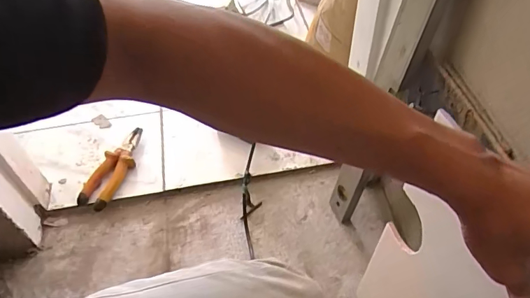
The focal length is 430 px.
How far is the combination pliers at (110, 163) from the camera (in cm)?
86.6
